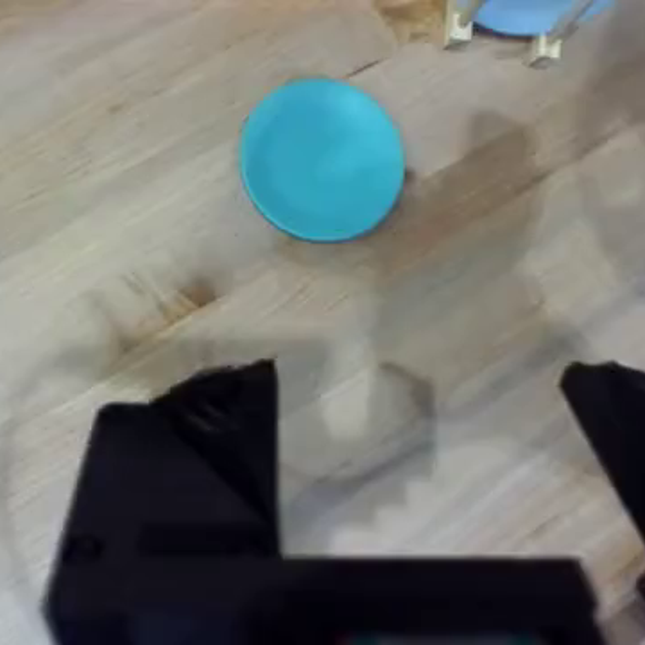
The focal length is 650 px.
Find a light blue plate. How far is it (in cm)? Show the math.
Position in the image: (323, 151)
Edge pixels: (240, 160), (404, 160)
Span in the image = 404 − 240 = 164 px
Real span ≈ 11.4 cm
Depth = focal length × real span / span in the image = 650 × 11.4 / 164 = 45.2 cm
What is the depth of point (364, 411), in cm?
44.2
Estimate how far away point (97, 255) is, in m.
0.430
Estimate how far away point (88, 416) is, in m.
0.419
